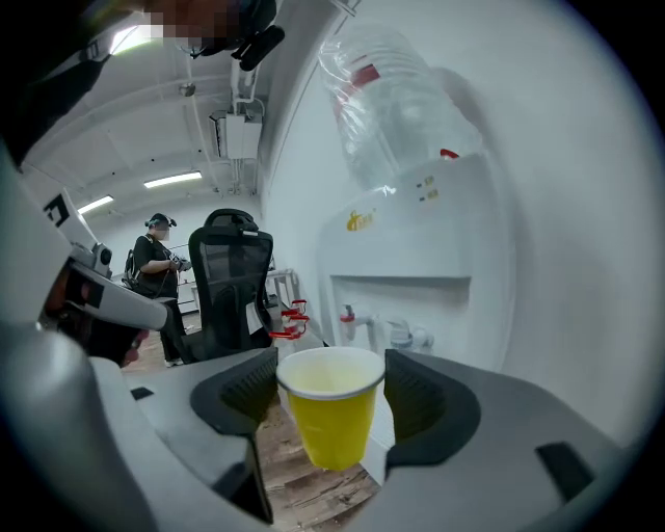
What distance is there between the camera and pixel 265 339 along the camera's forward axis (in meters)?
0.781

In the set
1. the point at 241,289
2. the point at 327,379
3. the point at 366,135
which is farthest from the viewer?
the point at 241,289

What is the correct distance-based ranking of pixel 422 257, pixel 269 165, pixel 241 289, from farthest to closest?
pixel 269 165 > pixel 241 289 > pixel 422 257

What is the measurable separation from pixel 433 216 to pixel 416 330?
0.135m

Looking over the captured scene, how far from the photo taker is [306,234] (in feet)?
3.975

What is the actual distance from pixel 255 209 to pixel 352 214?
167.64 inches

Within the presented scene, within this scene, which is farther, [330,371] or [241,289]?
[241,289]

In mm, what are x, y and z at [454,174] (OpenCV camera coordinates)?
(91, -70, 89)

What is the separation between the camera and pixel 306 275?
1.362 m

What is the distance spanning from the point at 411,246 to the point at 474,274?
0.058m

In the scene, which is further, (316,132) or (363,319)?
(316,132)

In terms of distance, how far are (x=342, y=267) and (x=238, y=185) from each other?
432.7cm

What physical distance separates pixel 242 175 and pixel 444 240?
4.109 m

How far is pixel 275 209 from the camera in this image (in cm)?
209.4

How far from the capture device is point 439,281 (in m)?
0.136

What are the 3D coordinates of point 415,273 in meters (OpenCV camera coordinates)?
(0.076, 0.005, 0.135)

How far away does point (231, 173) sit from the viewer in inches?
112.03

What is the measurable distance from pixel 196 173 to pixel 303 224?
9.171 ft

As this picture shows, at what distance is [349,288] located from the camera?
0.284 m

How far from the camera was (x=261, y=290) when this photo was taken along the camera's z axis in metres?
0.883

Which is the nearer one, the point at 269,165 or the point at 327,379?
the point at 327,379

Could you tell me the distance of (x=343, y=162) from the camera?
0.655m

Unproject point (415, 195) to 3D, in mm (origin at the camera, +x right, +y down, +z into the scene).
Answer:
(72, -64, 121)
